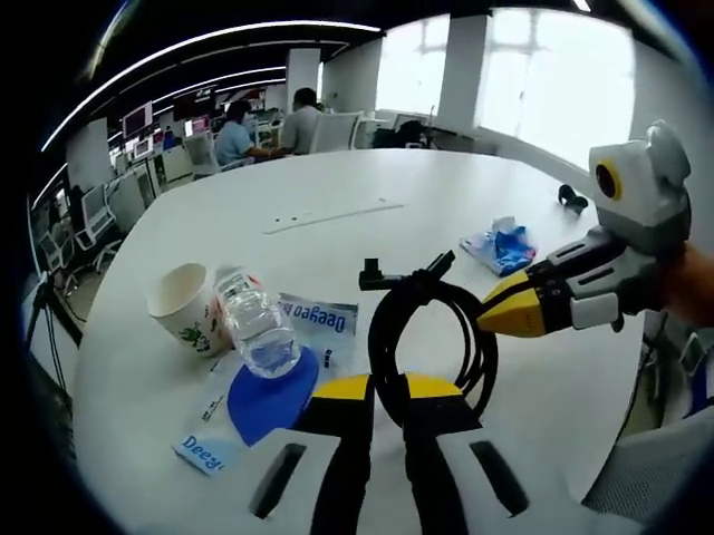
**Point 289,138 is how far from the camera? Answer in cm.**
161.2

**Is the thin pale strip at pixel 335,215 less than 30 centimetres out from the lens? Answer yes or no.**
No

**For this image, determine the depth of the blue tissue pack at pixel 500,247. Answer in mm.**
357

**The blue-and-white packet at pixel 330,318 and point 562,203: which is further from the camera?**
point 562,203

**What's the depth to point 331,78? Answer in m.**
4.133

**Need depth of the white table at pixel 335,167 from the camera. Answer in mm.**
696

